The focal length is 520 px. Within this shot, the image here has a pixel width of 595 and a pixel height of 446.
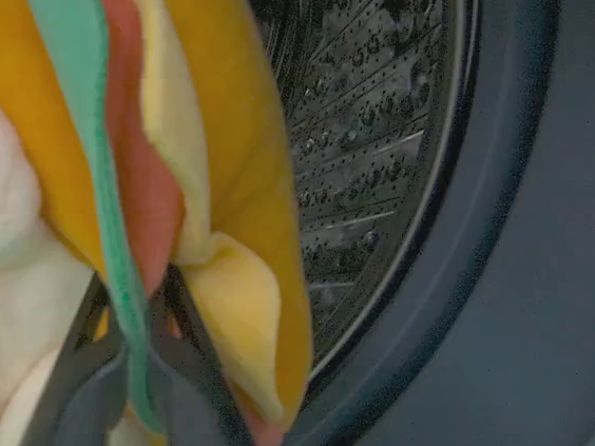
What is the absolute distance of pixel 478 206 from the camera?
0.159 metres

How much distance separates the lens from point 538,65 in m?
0.136

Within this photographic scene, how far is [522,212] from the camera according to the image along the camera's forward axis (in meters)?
0.150

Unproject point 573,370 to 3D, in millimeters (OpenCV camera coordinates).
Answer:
(66, 37, 147)

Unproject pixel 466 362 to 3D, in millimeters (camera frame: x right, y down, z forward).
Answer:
(47, 40, 163)

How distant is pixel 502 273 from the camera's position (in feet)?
0.512

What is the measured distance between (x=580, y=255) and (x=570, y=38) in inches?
1.89

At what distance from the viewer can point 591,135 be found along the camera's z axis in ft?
0.434

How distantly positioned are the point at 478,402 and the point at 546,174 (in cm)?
6.4

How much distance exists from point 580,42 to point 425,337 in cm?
8.8

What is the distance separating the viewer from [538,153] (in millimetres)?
143

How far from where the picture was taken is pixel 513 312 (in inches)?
6.07

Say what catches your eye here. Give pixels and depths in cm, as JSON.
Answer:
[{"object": "washing machine", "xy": [586, 193], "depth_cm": 13.7}]

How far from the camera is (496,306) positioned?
0.158 meters
